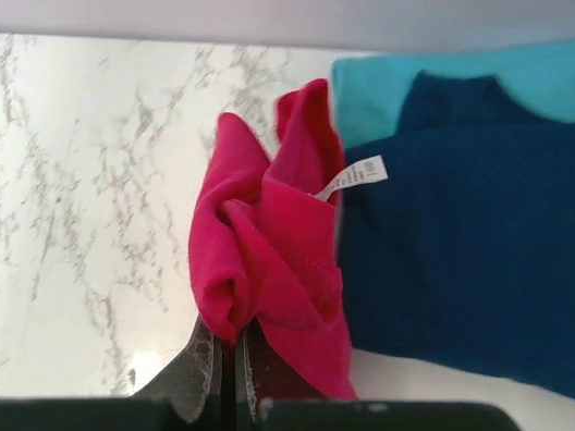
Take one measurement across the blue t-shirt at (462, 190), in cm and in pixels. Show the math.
Physical span ≈ 22.1 cm
Endpoints: (462, 79), (462, 369)
Span in pixels = 369 - 79 = 290 px
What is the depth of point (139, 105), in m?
0.41
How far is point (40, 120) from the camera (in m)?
0.42
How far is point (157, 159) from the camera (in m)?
0.40
